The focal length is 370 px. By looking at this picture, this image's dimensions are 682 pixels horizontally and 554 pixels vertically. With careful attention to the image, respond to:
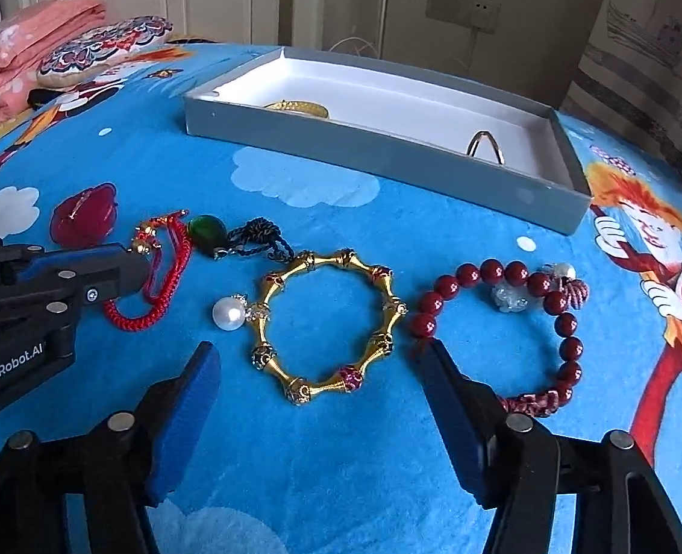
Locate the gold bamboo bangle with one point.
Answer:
(328, 261)

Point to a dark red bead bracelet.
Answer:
(500, 272)

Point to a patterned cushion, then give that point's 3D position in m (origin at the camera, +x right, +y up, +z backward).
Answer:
[102,46], at (-0.521, 0.504, -0.575)

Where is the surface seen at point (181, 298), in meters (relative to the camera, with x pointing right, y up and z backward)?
(-0.072, -0.010, -0.157)

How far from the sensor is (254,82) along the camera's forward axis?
31.2 cm

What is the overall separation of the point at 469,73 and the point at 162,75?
0.742 m

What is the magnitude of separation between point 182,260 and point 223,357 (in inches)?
2.19

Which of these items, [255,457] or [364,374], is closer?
[255,457]

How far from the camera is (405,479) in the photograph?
11.5 cm

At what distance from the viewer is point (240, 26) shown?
83.2 centimetres

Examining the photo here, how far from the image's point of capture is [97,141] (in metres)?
0.251

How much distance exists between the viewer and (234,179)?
21.9cm

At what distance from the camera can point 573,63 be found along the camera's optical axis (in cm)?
66.3

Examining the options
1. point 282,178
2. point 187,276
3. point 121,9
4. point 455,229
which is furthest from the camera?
point 121,9

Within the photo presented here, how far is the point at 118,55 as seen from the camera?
58.6cm

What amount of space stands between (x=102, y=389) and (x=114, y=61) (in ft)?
2.587

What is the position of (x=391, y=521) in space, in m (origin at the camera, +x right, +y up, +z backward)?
(0.018, -0.082, -0.104)

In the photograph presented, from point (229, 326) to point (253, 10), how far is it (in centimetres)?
99.7

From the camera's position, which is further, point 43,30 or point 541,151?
point 43,30

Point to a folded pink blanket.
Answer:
(18, 52)

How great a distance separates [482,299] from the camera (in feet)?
0.560
